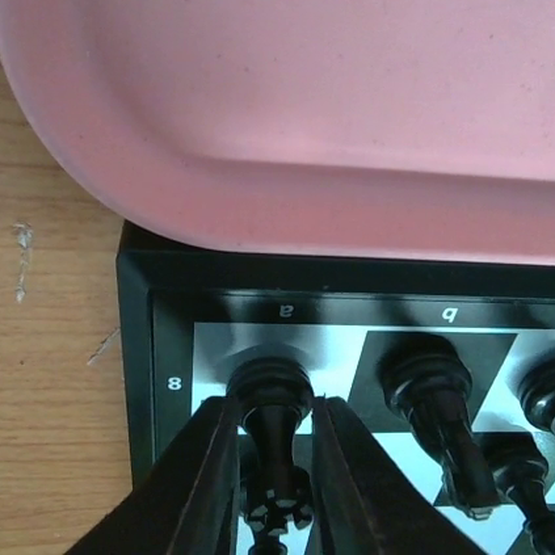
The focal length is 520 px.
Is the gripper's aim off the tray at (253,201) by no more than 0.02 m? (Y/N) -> N
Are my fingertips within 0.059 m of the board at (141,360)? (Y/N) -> Y
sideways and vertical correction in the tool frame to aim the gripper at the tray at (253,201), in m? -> It's 0.004 m left and 0.040 m up in the gripper's frame.
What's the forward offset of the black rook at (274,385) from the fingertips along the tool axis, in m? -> 0.006 m or so.
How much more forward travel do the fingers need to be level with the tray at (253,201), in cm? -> 1.2 cm forward.
